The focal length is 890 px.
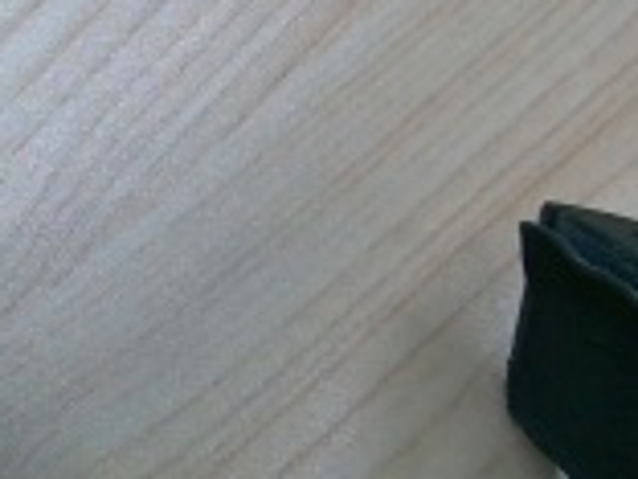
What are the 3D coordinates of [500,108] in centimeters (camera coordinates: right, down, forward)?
(2.3, -1.7, 12.7)

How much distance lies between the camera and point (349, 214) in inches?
4.50

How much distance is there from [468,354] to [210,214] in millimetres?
34

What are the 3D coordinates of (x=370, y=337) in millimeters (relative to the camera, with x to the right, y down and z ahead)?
(5, 12, 107)

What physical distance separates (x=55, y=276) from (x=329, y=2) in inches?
2.22

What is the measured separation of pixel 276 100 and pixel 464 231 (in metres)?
0.029

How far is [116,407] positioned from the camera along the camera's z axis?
96 mm

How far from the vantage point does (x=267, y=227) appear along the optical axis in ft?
0.364

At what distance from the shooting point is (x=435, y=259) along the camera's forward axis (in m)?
0.114

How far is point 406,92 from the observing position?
0.410 ft

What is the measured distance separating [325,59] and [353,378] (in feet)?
0.149

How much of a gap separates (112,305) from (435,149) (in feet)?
0.154

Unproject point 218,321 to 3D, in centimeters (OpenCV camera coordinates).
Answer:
(-1.2, 1.0, 10.4)

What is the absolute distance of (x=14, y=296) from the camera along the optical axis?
9.9 cm

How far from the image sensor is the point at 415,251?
11.4cm

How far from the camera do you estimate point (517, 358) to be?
0.343 feet

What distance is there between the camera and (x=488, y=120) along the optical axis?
12.5 cm
